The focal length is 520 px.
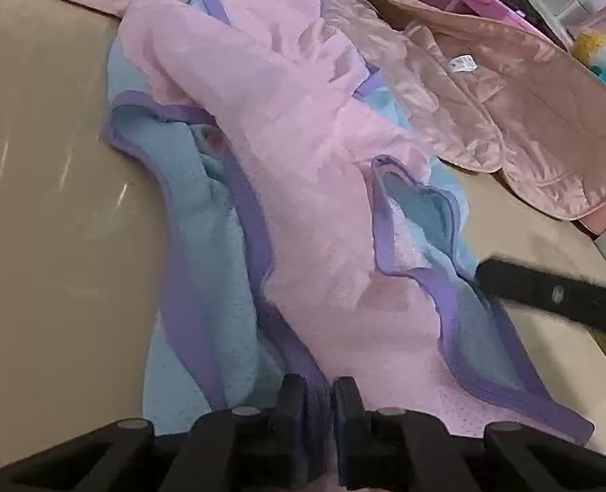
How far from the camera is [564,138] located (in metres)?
0.558

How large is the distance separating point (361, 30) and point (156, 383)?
20.88 inches

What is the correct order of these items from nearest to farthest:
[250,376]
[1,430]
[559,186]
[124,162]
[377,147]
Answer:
[1,430] → [250,376] → [124,162] → [377,147] → [559,186]

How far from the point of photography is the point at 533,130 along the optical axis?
591 millimetres

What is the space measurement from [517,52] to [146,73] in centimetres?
54.9

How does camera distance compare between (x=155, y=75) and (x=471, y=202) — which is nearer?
(x=155, y=75)

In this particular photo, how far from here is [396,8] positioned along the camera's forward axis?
68.0 cm

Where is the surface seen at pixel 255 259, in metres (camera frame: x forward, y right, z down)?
(0.207, -0.019, 0.005)

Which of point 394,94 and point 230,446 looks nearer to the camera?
point 230,446

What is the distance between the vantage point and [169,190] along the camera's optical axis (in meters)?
0.211

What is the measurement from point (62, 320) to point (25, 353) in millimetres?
18

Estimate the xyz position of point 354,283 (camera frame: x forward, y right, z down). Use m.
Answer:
(0.213, 0.021, 0.015)

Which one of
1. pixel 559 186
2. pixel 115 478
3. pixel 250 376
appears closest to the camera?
pixel 115 478

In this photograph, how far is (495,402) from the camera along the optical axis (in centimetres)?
19.7

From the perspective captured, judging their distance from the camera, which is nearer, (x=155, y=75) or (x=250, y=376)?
(x=250, y=376)

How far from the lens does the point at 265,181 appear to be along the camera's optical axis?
23.6 centimetres

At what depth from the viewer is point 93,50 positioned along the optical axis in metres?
0.266

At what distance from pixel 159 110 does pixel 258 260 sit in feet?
0.296

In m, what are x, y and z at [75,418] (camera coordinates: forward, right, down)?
(0.131, -0.064, 0.048)

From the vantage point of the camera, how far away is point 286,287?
0.202 metres

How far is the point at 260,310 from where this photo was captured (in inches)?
7.54

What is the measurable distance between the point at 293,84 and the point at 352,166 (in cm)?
6.0
